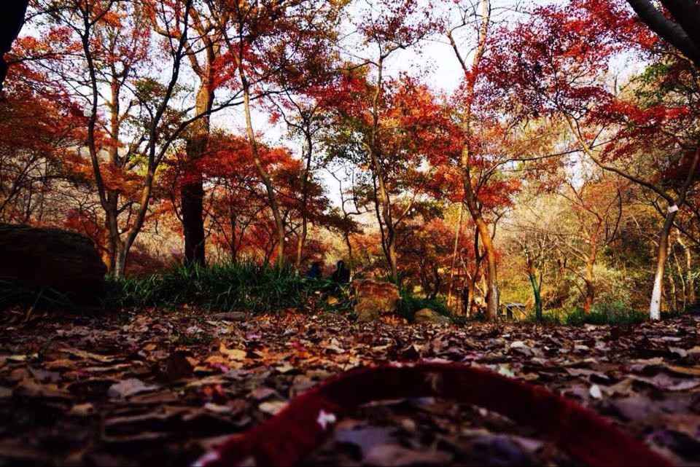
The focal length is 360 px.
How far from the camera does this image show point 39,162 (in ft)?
41.6

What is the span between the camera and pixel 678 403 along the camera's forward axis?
1054mm

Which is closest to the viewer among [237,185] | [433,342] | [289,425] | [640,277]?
[289,425]

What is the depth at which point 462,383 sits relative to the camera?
1017 millimetres

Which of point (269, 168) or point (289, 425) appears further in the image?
point (269, 168)

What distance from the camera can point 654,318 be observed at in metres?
6.41

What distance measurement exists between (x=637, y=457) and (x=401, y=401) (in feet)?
1.73

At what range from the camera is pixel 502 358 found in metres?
1.90

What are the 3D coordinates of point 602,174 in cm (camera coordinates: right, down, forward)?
(1083, -253, 1523)

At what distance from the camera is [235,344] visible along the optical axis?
242 centimetres

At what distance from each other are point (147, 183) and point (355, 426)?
786cm

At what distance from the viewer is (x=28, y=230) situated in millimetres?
4176

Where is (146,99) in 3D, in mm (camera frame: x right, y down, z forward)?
(-5493, -3629, 9609)

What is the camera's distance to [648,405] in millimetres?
1013

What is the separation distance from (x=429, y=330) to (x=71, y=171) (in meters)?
13.1

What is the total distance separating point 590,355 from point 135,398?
87.2 inches

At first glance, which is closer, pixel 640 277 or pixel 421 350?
pixel 421 350

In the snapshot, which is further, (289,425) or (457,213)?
(457,213)

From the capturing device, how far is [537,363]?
1770 mm

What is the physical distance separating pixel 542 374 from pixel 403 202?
1316cm

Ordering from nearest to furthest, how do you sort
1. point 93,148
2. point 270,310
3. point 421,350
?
point 421,350 → point 270,310 → point 93,148

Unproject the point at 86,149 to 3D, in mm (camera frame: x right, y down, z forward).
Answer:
(-15512, -4935, 20906)

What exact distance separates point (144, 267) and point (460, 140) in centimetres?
1372
